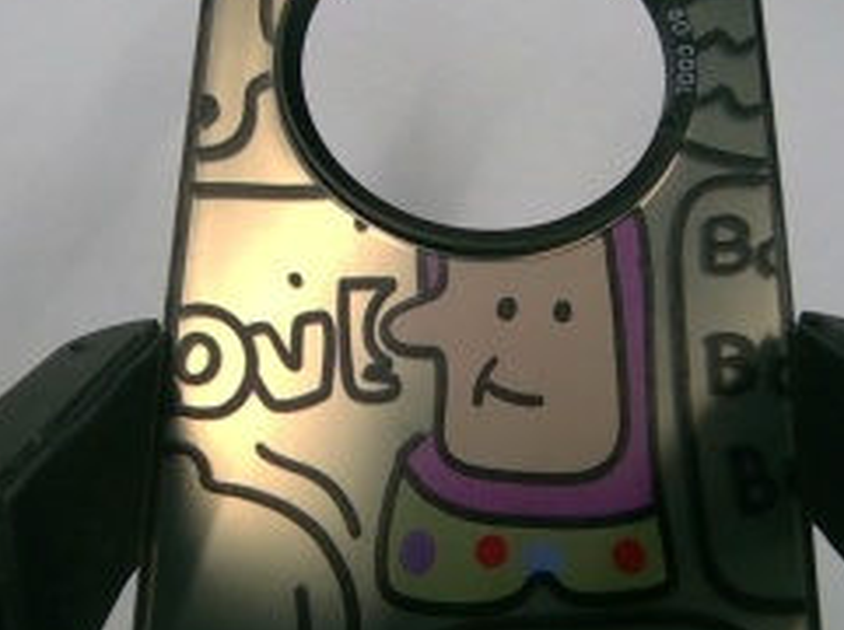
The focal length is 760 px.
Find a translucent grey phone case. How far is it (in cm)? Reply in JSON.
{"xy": [481, 530], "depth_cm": 8.1}
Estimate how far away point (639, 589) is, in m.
0.079
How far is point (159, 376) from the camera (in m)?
0.088
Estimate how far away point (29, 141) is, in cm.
19.8
